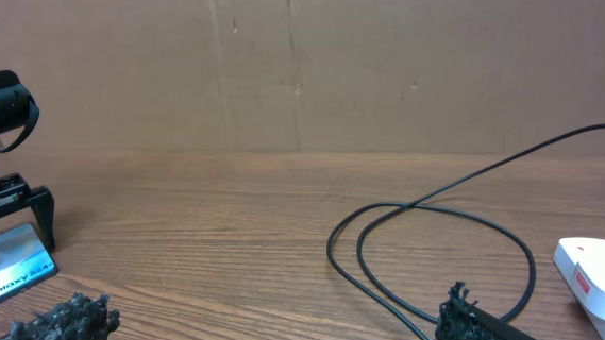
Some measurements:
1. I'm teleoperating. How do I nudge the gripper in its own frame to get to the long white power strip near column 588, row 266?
Right 24.4 cm, down 9.4 cm, forward 14.8 cm.
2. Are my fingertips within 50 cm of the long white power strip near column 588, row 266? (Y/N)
Y.
